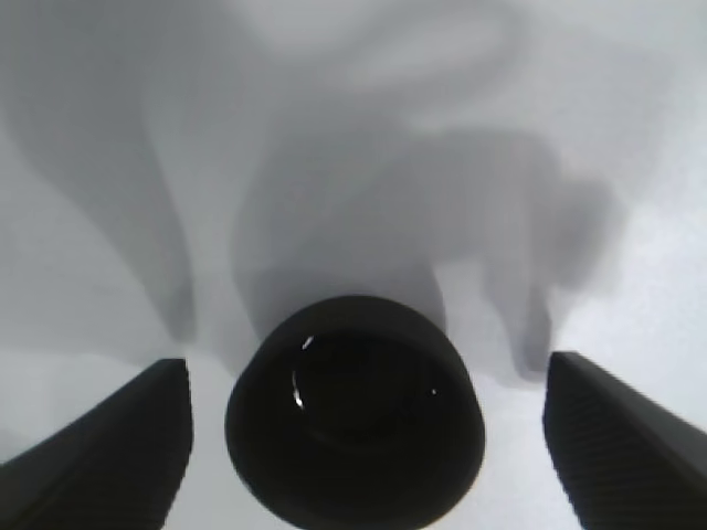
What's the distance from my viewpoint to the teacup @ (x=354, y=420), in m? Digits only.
0.133

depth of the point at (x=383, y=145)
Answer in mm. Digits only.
117

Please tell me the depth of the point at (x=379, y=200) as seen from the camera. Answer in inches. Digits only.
4.8

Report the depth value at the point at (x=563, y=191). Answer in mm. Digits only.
118

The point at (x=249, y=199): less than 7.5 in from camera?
yes

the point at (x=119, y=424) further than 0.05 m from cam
yes

